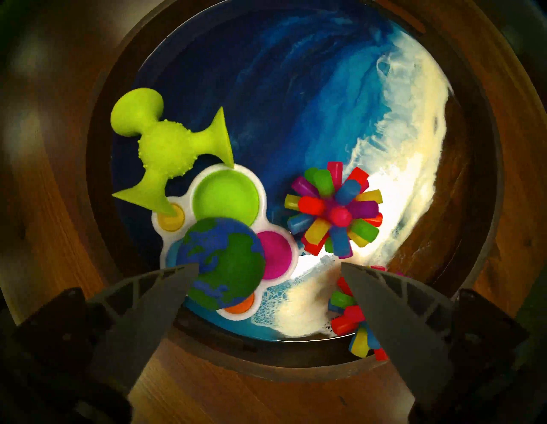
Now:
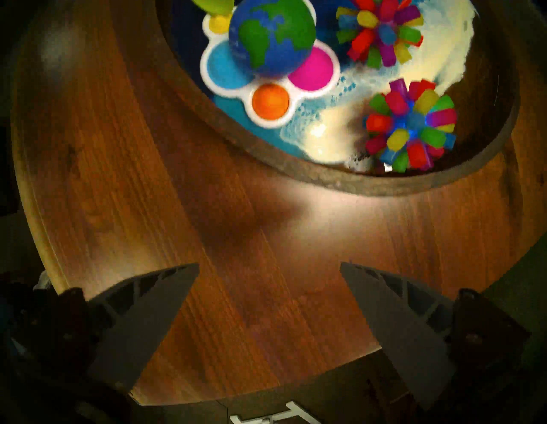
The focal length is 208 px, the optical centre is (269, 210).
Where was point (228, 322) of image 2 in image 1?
out of view
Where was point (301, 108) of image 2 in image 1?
[267, 292]
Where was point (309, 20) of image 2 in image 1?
[255, 262]
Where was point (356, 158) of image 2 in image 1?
[330, 326]
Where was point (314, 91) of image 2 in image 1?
[277, 278]
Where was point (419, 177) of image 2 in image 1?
hidden
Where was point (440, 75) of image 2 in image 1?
[405, 215]
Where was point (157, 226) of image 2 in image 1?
[157, 396]
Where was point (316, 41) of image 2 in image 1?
[270, 225]
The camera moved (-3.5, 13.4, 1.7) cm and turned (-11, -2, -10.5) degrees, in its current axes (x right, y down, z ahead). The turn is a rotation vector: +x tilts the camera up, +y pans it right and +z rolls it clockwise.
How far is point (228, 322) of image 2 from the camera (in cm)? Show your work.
Match in image 1: out of view, so can't triangulate
Depth by eye ≈ 23.9 cm
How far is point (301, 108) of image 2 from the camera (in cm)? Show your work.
Match in image 1: (267, 292)
Lens distortion: small
Without the rotation = (267, 292) rotated by (11, 2, 10.5) degrees = (264, 248)
Shift in y = 248 − 108 = 140 px
Pixels from centre = 248 − 210 = 38 px
Depth = (focal length × move down − pixels from centre × move ahead) / shift = (208 × 13.4 − 38 × 1.7) / 140 = (2787.2 − 64.6) / 140 = 2722.6 / 140 = 19.4 cm
